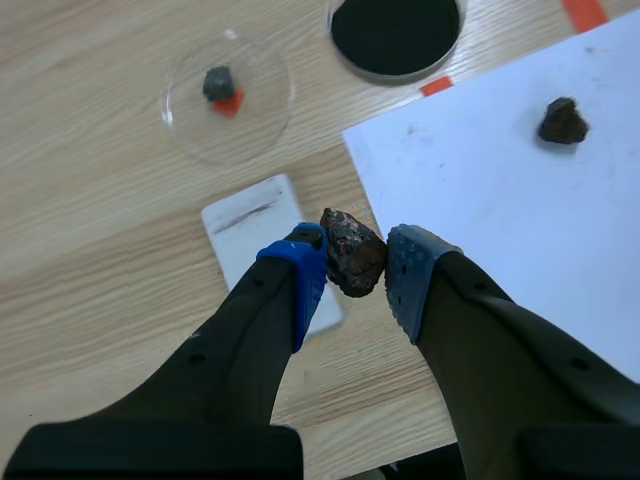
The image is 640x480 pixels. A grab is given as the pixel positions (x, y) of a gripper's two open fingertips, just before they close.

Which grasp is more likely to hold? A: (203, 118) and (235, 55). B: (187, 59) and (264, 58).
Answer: A

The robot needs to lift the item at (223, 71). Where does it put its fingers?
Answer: [[195, 109], [247, 65]]

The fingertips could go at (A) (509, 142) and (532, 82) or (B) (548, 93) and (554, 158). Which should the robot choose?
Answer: B

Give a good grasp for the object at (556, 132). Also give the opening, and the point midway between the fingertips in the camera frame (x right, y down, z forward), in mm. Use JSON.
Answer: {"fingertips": [[532, 96], [590, 157]], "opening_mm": 50, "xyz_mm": [143, -73, 235]}

